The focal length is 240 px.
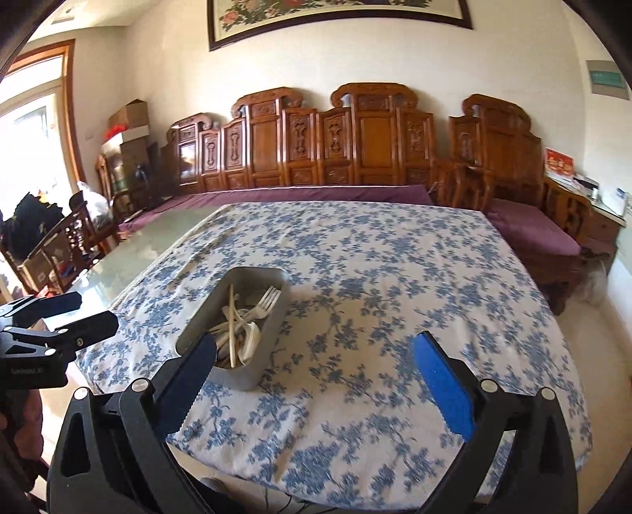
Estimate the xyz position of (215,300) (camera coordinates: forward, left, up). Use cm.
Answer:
(38.6, 16.9, -5.7)

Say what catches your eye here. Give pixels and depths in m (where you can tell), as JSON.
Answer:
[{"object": "cabinet", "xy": [597, 215]}, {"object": "tray", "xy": [273, 328], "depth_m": 0.337}]

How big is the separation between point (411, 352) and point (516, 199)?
4.827 ft

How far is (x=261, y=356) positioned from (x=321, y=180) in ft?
4.298

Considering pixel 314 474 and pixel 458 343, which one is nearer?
pixel 314 474

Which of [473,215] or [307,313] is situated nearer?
[307,313]

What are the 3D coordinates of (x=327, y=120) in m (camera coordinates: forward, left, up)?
(1.284, -0.078, 0.883)

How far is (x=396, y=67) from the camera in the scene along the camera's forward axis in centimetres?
102.9

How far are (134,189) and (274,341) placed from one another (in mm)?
1915

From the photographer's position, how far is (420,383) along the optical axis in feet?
0.881

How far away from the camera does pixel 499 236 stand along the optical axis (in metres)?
0.555

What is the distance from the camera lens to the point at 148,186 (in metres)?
1.535

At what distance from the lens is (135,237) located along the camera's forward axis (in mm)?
799

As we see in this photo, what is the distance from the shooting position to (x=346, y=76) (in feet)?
3.746

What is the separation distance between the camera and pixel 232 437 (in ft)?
0.741

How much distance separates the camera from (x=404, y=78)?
1056 millimetres

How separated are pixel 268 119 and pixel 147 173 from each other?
3.539ft

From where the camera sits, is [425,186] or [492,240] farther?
[425,186]
